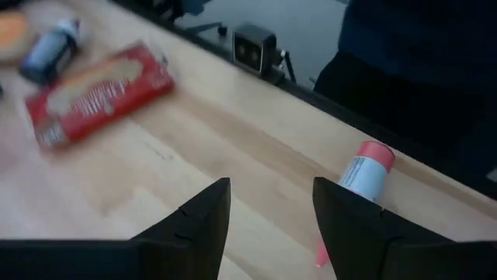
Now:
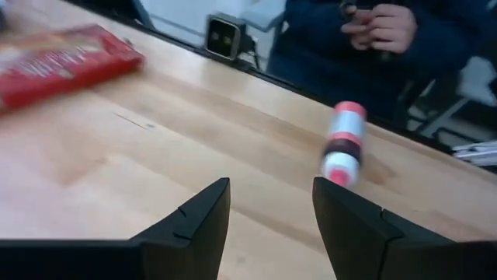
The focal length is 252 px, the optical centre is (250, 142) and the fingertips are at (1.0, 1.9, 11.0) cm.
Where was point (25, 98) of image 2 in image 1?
[81, 133]
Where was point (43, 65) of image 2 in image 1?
[94, 101]
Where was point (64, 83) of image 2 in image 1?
[108, 118]
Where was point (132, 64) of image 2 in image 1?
[163, 89]
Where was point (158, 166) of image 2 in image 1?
[171, 202]
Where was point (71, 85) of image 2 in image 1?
[114, 116]
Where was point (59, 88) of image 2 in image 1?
[106, 120]
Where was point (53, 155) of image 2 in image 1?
[96, 184]
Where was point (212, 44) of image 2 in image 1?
[240, 58]
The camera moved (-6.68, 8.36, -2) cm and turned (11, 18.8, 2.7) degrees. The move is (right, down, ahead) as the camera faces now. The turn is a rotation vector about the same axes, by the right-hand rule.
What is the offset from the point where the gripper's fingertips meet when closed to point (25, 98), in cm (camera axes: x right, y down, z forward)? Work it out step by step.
Match in image 1: (81, 133)
Lens distortion: small
Corrected for the turn = (81, 133) rotated by (-11, -18.8, -2.7) degrees = (-85, 202)
Disparity in x = -85 - 25 = -110 px
Pixels from centre = -85 - 250 = -335 px
Depth = (focal length * move right - pixels from centre * move ahead) / disparity = (252 * (-6.68) - (-335) * (-2)) / (-110) = (-1683.36 - 670) / (-110) = -2353.36 / (-110) = 21.4 cm
Right of the camera: about -19.4 cm
Down from the camera: about -3.8 cm
From the fingertips = (right, down, depth) - fingertips = (-19.4, -3.8, 21.4) - (1.0, 1.9, 11.0) = (-20.4, -5.7, 10.4) cm
Between the fingers? no
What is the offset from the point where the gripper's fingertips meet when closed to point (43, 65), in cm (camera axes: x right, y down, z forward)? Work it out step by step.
Match in image 1: (94, 101)
Lens distortion: small
Corrected for the turn = (94, 101) rotated by (-11, -18.8, -2.7) degrees = (-54, 157)
Disparity in x = -54 - 43 = -97 px
Pixels from centre = -54 - 250 = -304 px
Depth = (focal length * move right - pixels from centre * move ahead) / disparity = (252 * (-6.68) - (-304) * (-2)) / (-97) = (-1683.36 - 608) / (-97) = -2291.36 / (-97) = 23.6 cm
Right of the camera: about -19.7 cm
Down from the camera: about -7.3 cm
From the fingertips = (right, down, depth) - fingertips = (-19.7, -7.3, 23.6) - (1.0, 1.9, 11.0) = (-20.7, -9.2, 12.6) cm
Between the fingers? no
